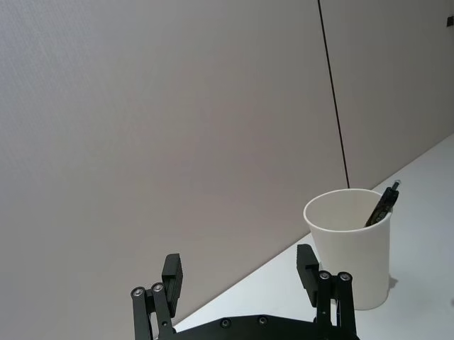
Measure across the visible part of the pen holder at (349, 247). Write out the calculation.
Physical size ≈ 13.2 cm
Edges: (338, 190), (380, 304)
Size in the image = √((380 - 338)² + (304 - 190)²) = 121 px
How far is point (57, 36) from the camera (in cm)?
26.5
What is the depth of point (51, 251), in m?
0.280
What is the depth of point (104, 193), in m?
0.301
